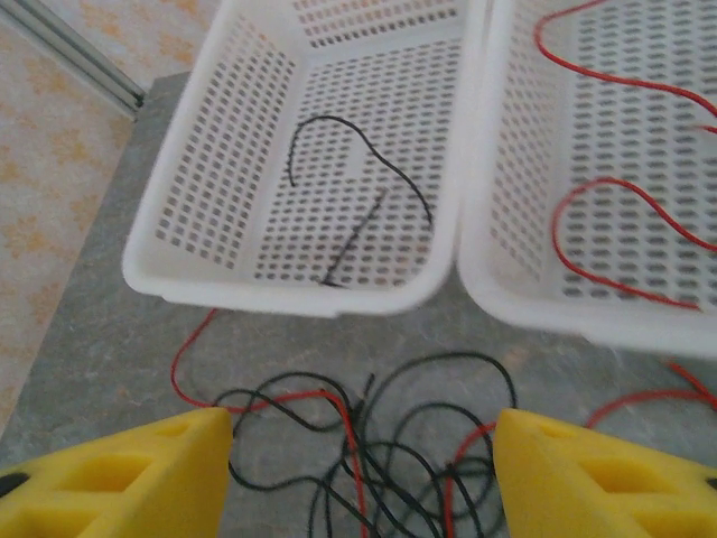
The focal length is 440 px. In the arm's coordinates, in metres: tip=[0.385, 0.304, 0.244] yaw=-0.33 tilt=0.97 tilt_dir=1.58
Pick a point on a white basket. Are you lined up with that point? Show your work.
White basket: pixel (225, 235)
Where the gripper would land if lowered vertically: (518, 457)
Error right in the image ~ -0.227 m
Error up in the image ~ 0.190 m
Image right, in the arm's axes = (cos(yaw), sin(yaw)) = (cos(-0.33), sin(-0.33)) = (0.946, -0.324)
Image up, in the arm's axes = (-sin(yaw), cos(yaw)) = (0.324, 0.946)
Move = error right * image right + error up * image up = -0.227 * (0.946, -0.324) + 0.190 * (0.324, 0.946) = (-0.153, 0.253) m
Target = tip + move = (0.385, 0.304) + (-0.153, 0.253) = (0.232, 0.557) m
Length of the move = sqrt((-0.153)**2 + 0.253**2) = 0.296 m
Lined up (within 0.02 m)? 0.296 >= 0.02, so no
